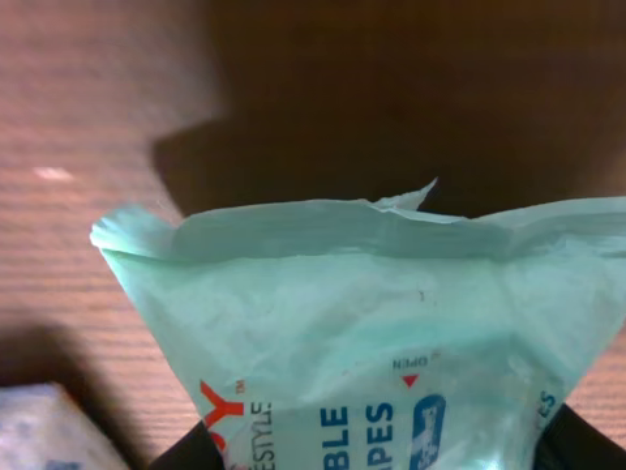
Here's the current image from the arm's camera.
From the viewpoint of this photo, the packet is 6.3 cm away.
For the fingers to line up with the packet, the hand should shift 0.3 cm to the right.
